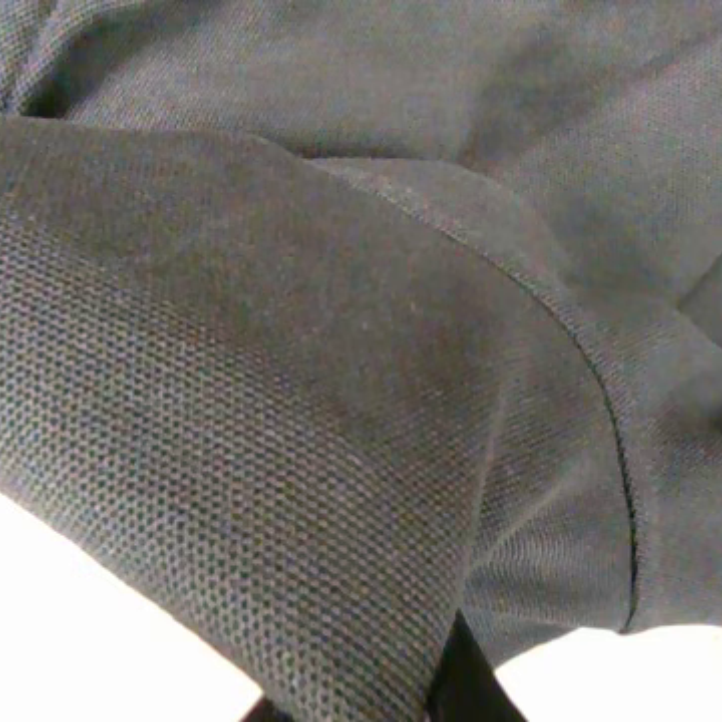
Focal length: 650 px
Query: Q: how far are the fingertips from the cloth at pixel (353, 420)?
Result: 0.031 m
